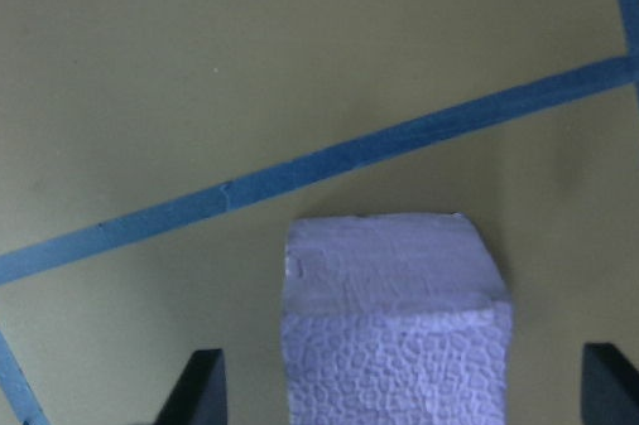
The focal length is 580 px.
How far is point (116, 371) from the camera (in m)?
0.212
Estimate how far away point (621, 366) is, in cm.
13.0
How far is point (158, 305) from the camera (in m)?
0.206
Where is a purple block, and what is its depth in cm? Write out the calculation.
Location: (394, 344)
Edges: (280, 332), (512, 332)
Apparent size = 512 - 280 = 232 px
Physical size ~ 5.4 cm
Distance = focal length * physical size / apparent size = 580 * 5.4 / 232 = 13.5 cm
